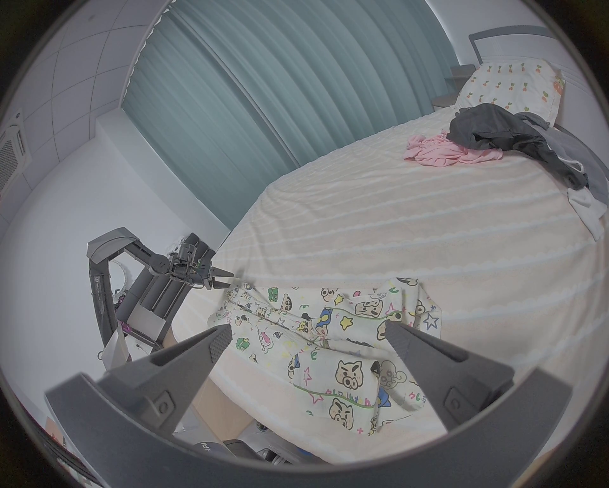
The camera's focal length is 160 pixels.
Input: Estimate the true distance between the spot at (425, 161) and the spot at (209, 185). (Unit: feet) A rough figure will do.
Output: 8 ft
Input: More than 10 ft between the camera and the spot at (190, 213)? Reply YES or NO.
Output: NO
Input: Report the point-to-point distance between the spot at (172, 325) and the spot at (251, 181). (Unit: feet) A rough figure will do.
Output: 5 ft
Input: Estimate depth: the spot at (251, 181). (Unit: feet) A rough figure will do.
Output: 6 ft
